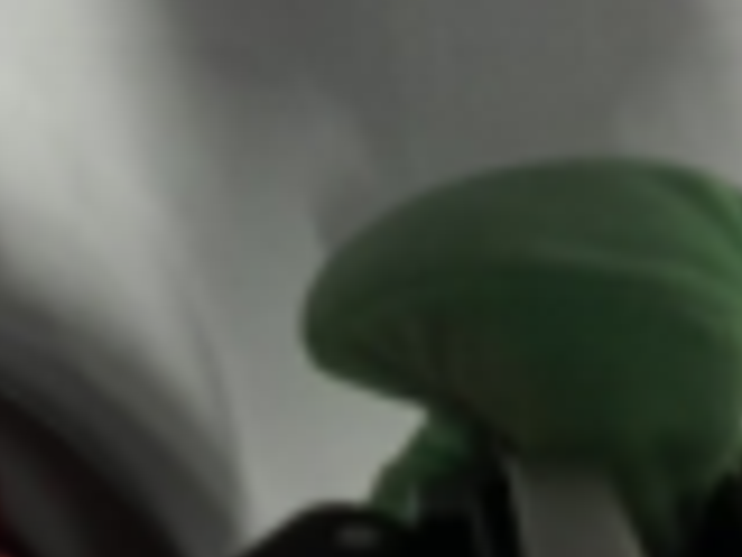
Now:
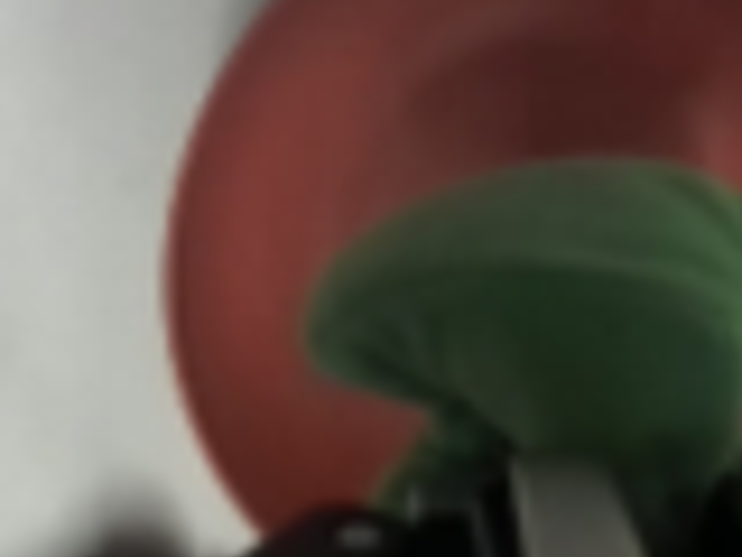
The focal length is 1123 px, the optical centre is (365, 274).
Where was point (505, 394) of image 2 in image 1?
moved
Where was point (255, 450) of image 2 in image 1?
out of view
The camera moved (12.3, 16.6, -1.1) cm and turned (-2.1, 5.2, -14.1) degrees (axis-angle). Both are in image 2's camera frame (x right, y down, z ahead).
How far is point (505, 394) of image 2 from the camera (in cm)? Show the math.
Same point in image 1: it moved, so can't triangulate
Estimated depth ≈ 12.8 cm
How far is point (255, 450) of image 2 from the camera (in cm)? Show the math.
Same point in image 1: out of view, so can't triangulate
Estimated depth ≈ 24.7 cm
